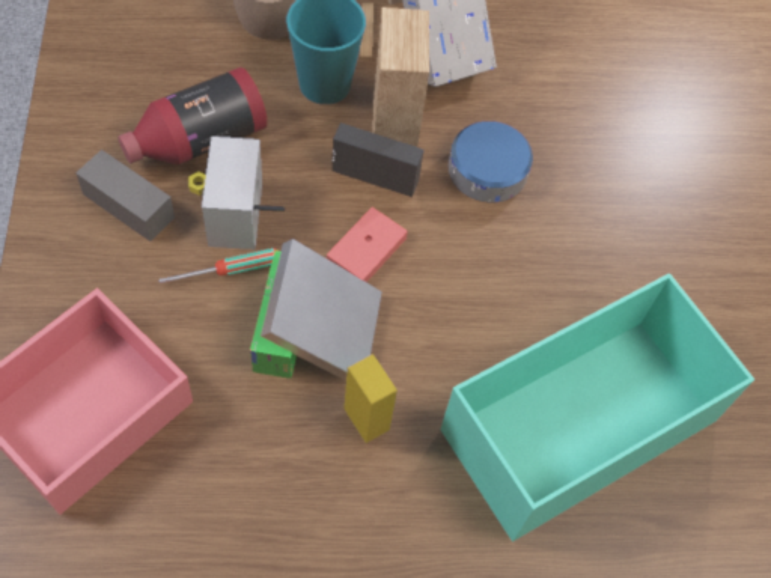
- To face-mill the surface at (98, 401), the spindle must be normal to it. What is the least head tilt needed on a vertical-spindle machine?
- ~0°
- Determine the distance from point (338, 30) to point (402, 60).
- ~15.9 cm
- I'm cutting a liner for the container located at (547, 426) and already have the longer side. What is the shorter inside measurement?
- ~11.4 cm
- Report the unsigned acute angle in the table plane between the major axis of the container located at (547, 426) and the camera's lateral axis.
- ~31°
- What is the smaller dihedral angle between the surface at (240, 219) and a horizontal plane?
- ~90°
